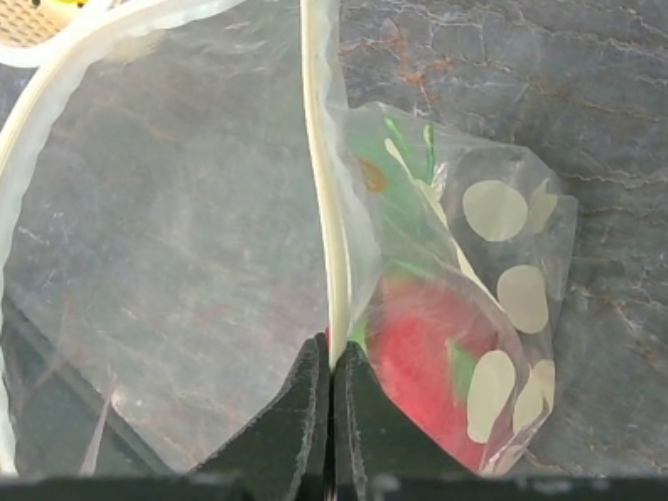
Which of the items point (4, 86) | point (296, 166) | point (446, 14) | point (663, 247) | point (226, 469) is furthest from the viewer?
point (4, 86)

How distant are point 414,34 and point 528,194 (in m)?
0.114

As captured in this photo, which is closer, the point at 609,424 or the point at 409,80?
the point at 609,424

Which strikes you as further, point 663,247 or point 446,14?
point 446,14

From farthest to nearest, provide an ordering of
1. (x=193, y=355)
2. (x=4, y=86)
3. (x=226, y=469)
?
1. (x=4, y=86)
2. (x=193, y=355)
3. (x=226, y=469)

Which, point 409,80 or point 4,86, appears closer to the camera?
point 409,80

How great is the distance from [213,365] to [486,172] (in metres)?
0.213

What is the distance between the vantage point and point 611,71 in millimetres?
326

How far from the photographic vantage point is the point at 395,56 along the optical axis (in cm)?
37.6

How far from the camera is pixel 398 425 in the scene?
3.71 inches

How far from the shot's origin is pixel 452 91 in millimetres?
361

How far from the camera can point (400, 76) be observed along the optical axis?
37.5 centimetres

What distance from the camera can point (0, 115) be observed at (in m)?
0.519

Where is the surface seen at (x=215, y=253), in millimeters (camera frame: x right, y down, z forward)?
(-77, 2, 431)

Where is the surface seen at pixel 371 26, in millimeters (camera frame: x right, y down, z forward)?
(22, -129, 383)

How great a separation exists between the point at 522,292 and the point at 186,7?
0.221m

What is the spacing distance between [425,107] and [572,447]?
0.197 meters

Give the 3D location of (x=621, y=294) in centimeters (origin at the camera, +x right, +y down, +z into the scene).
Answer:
(14.2, 2.2, 32.2)

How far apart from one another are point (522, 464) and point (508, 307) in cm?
8.7

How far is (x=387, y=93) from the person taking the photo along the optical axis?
1.241 ft

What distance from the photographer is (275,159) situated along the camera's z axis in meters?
0.411

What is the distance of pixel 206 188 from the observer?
17.10 inches

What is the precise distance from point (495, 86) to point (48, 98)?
24.0 centimetres
